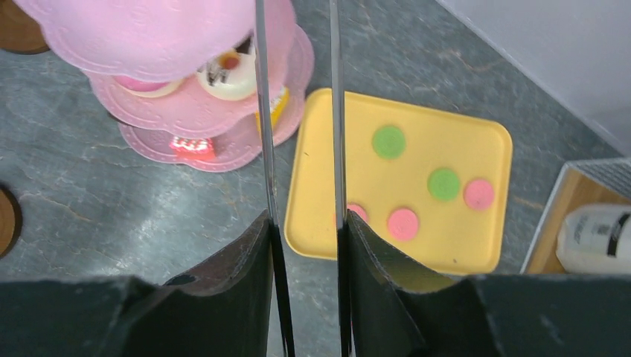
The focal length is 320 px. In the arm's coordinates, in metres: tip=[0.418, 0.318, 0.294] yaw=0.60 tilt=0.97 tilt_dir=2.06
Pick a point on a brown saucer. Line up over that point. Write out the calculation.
Brown saucer: pixel (22, 41)
Spot straight below the gripper: (279, 208)
Gap right in the image: about -0.301 m
Gap up in the image: about 0.201 m
Image right, in the arm's axes = (cos(yaw), sin(yaw)) = (cos(0.60), sin(0.60)) = (0.825, 0.565)
Image up, in the arm's axes = (-sin(yaw), cos(yaw)) = (-0.565, 0.825)
Move = gap right * image right + gap up * image up = -0.301 * (0.825, 0.565) + 0.201 * (-0.565, 0.825) = (-0.362, -0.004) m
Goal = tip + move = (0.418, 0.318) + (-0.362, -0.004) = (0.056, 0.314) m
Distance to move = sqrt((-0.362)^2 + (-0.004)^2) = 0.362 m
Lined up already (within 0.02 m)? 0.362 >= 0.02, so no
